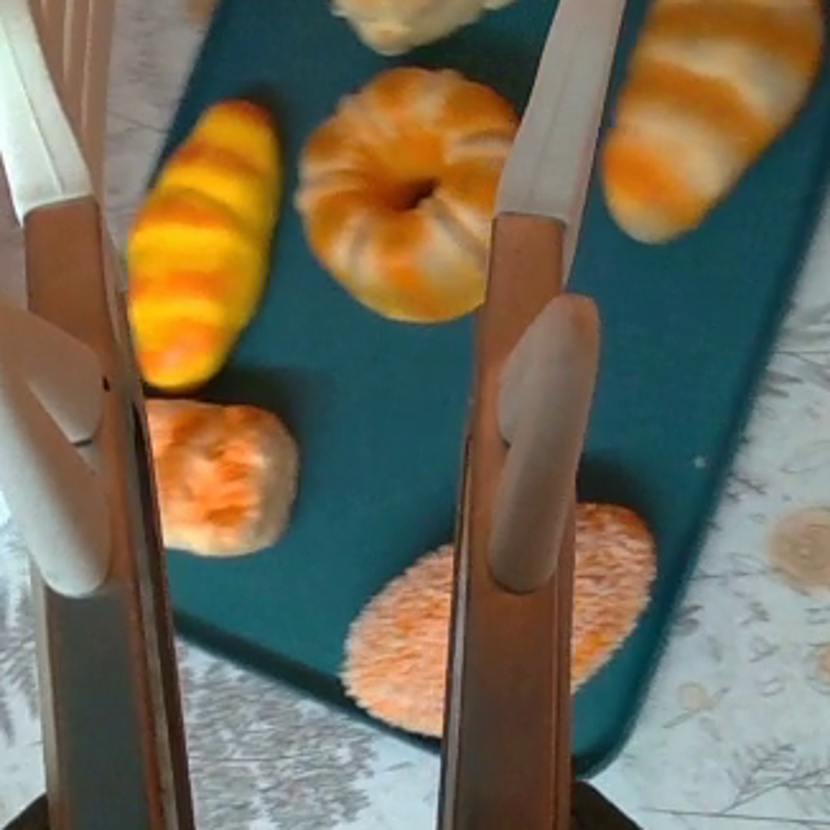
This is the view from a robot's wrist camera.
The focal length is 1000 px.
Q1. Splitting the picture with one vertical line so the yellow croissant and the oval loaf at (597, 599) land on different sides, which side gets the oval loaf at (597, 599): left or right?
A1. right

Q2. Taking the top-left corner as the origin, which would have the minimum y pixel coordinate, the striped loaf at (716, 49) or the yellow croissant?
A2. the striped loaf

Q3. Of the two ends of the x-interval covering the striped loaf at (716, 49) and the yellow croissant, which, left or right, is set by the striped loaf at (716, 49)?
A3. right

